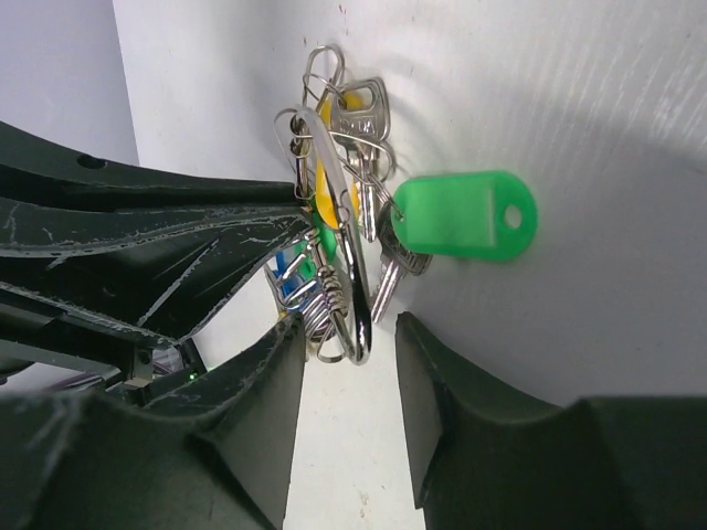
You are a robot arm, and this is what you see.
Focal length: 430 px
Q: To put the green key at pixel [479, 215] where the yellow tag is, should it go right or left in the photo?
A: Left.
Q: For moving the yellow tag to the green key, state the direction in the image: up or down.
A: Down.
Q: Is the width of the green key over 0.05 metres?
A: No.
